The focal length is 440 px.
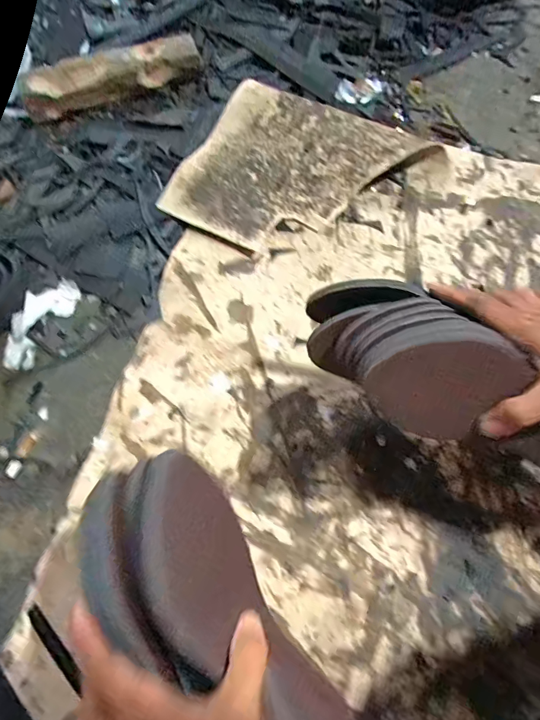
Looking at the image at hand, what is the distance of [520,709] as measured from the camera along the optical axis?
1.435 ft

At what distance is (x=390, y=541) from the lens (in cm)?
48.6

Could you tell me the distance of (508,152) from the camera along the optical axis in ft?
2.13

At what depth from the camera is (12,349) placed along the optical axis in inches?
22.42

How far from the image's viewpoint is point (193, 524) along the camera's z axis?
13.15 inches

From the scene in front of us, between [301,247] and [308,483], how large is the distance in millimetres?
317

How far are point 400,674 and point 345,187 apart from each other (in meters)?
0.59

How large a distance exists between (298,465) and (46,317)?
379 mm

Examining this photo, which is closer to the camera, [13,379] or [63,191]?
[13,379]

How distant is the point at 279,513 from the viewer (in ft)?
1.64

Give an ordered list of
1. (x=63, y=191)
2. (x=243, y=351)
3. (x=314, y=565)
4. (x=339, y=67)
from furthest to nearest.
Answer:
(x=339, y=67) > (x=63, y=191) > (x=243, y=351) > (x=314, y=565)

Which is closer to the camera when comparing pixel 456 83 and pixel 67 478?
pixel 67 478

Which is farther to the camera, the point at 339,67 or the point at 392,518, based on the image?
the point at 339,67

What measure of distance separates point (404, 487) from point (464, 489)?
66 mm

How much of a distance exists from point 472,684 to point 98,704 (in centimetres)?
36.7

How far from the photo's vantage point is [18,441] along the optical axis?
0.53 meters

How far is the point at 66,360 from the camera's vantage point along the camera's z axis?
56.9 centimetres

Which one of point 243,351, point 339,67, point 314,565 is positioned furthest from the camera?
point 339,67

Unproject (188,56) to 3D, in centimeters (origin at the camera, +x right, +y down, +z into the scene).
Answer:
(-12.1, -45.1, 65.6)

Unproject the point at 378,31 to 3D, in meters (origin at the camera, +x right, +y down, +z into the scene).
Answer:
(0.178, -0.538, 0.724)

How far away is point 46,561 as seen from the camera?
1.606 feet

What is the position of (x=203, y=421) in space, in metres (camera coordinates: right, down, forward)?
(-0.080, 0.075, 0.533)

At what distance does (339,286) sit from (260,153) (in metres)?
0.33
